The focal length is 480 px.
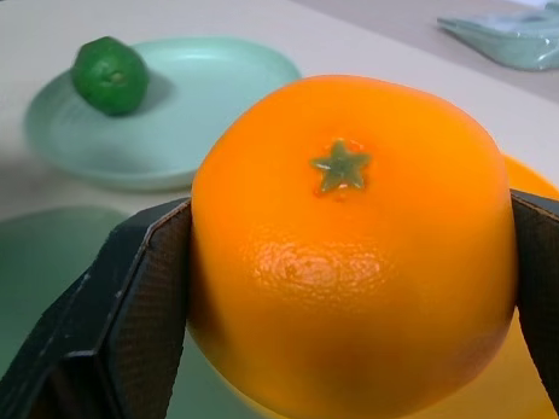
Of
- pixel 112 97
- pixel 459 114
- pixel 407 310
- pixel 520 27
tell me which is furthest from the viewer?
pixel 520 27

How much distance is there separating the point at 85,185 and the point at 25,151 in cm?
7.0

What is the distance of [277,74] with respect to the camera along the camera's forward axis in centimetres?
39.1

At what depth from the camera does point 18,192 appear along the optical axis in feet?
0.998

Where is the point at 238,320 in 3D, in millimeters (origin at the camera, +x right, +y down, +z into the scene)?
(-7, 18, 80)

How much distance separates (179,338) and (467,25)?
471 mm

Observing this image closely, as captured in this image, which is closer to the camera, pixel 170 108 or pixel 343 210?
pixel 343 210

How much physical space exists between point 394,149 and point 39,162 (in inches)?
12.20

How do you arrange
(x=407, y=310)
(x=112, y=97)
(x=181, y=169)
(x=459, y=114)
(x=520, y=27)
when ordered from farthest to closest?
(x=520, y=27) > (x=112, y=97) > (x=181, y=169) > (x=459, y=114) > (x=407, y=310)

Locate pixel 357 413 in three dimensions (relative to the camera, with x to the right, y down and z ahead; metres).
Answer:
(0.013, 0.033, 0.079)

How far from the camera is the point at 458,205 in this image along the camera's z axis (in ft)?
0.257

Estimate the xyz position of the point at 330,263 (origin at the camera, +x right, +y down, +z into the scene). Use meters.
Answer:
(0.008, 0.008, 0.075)

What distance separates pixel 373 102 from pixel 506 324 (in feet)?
0.155

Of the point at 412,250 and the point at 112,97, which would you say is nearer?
the point at 412,250

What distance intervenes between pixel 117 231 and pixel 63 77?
0.350 metres

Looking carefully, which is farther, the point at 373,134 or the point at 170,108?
the point at 170,108

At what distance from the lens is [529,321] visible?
0.276ft

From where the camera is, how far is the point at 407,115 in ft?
0.292

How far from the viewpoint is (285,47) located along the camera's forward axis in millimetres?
456

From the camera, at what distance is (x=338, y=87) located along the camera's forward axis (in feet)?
0.317

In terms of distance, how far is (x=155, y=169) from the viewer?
31.4cm

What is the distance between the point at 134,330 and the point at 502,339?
62 millimetres

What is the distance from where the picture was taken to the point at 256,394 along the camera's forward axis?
3.33 inches
